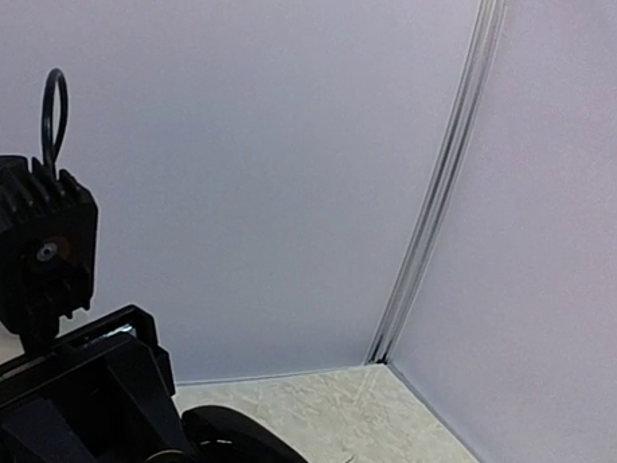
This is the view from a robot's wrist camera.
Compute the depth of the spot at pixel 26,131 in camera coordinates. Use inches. roughly 17.5 in
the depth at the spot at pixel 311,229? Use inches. roughly 27.2 in
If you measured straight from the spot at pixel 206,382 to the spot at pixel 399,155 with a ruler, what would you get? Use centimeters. roughly 47.4 cm
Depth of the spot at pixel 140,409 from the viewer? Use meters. roughly 0.146 m
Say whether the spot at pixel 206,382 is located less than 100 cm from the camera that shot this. yep
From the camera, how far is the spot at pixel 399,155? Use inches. roughly 28.5 in
